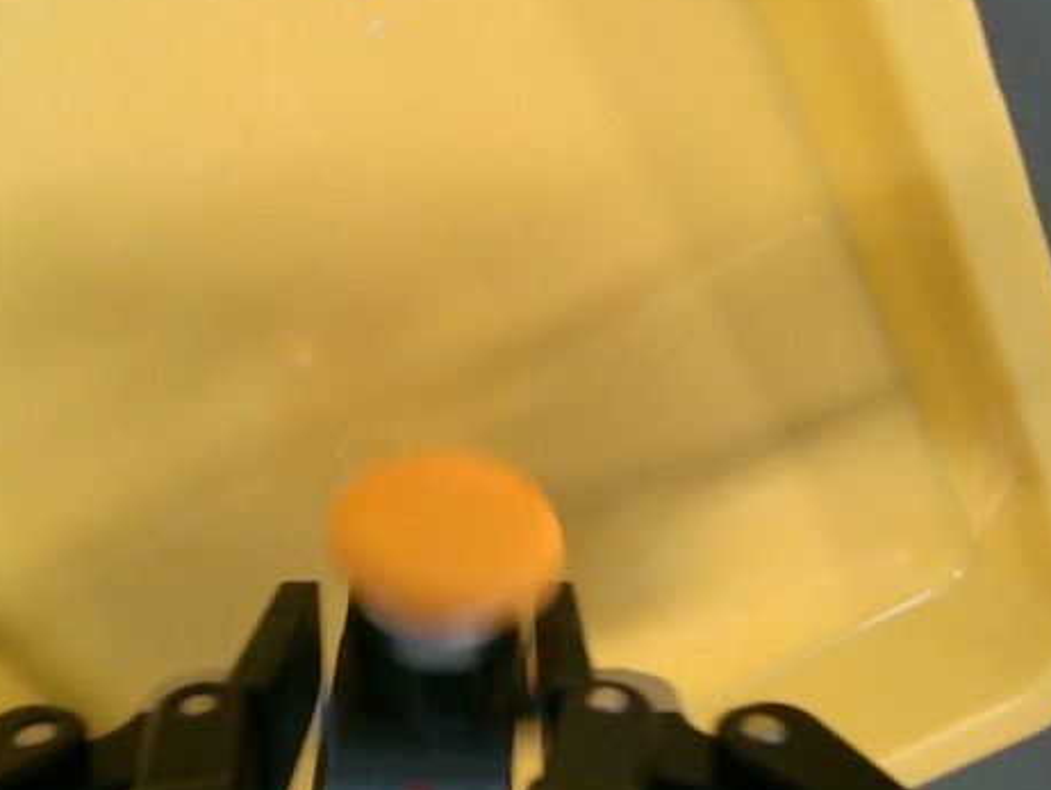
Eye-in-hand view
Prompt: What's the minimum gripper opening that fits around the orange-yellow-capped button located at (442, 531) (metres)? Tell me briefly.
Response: The width of the orange-yellow-capped button located at (442, 531) is 0.037 metres.

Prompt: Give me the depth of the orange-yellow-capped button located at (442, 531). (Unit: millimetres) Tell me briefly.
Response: The camera sees the orange-yellow-capped button located at (442, 531) at a depth of 140 millimetres.

